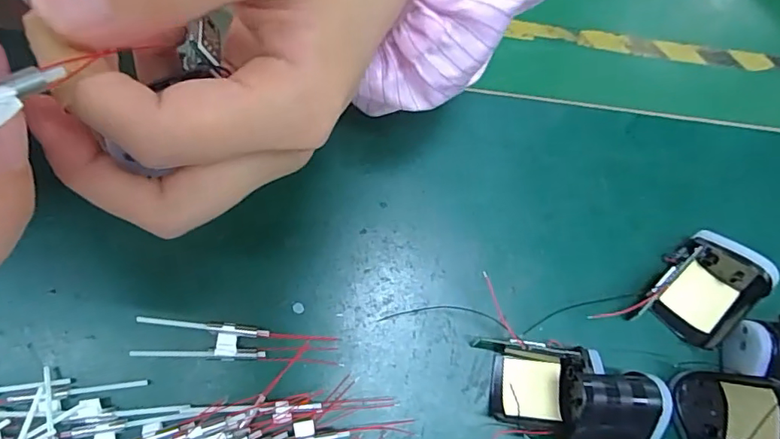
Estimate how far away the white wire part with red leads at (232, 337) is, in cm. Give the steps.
Edges: (129, 352), (318, 359)
Physical size ≈ 8.5 cm
Size in the image = √((318 − 129)² + (359 − 352)²) = 189 px
Focal length ≈ 520 px
Distance from the camera = focal length × physical size ÷ size in the image = 520 × 8.5 ÷ 189 = 23.4 cm
